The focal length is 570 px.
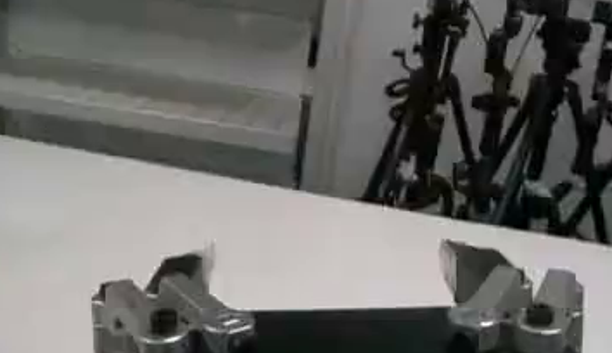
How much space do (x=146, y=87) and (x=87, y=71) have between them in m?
0.200

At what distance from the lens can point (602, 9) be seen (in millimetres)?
1169

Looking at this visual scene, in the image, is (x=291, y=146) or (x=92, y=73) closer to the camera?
(x=291, y=146)

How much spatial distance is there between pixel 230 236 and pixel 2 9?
4.383ft

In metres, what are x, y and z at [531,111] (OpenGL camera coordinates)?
(0.491, 0.141, -1.224)

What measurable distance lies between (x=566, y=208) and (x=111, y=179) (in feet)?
3.704

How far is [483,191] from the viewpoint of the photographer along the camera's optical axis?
1.222 metres

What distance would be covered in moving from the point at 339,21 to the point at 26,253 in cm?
115.1

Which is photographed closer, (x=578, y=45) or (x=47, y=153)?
(x=47, y=153)

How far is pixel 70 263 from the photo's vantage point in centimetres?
45.9

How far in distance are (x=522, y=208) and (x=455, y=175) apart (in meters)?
0.178

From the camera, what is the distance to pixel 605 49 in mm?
1259

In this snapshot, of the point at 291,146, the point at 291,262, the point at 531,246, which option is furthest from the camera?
the point at 291,146

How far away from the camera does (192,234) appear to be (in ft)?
1.765

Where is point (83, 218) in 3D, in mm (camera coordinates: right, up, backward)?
(-207, -39, -542)

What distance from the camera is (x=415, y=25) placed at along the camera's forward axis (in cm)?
122.6

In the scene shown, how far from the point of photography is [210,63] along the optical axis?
4.944 feet

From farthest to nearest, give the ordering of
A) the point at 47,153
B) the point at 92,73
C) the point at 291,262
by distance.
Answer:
the point at 92,73, the point at 47,153, the point at 291,262

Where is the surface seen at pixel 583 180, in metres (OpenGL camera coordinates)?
(0.661, -0.010, -1.346)

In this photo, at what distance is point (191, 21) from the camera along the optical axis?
58.30 inches

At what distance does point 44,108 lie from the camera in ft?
3.981

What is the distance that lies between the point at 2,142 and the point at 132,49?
86.0 centimetres

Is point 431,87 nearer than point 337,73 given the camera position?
Yes
